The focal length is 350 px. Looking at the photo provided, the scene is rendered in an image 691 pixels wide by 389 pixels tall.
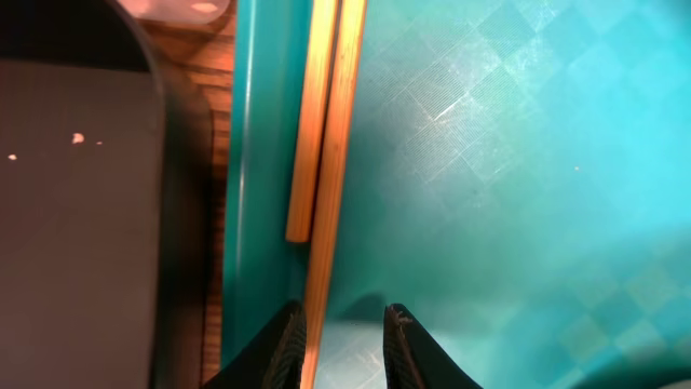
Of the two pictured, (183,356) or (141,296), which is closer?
(183,356)

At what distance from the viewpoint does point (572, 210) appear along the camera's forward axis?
104 millimetres

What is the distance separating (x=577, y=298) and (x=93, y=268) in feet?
0.495

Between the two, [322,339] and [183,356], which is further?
[322,339]

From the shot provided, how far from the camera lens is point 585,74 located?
0.100 m

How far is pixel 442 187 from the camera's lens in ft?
0.343

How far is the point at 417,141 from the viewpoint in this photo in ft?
0.339

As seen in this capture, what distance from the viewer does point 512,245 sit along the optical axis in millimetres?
106

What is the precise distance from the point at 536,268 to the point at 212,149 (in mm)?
105

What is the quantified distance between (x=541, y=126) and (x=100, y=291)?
0.473ft

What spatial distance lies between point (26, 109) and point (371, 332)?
12.6 centimetres

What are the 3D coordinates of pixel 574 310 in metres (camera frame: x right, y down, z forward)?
(0.070, 0.035, 0.107)

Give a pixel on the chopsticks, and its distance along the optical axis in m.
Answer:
(328, 129), 0.100 m

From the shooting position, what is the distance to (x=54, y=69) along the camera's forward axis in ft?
0.340

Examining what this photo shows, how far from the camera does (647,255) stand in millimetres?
105

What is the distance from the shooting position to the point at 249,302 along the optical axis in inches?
3.83

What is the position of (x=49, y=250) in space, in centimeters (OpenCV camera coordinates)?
(-9.4, 1.7, 10.9)
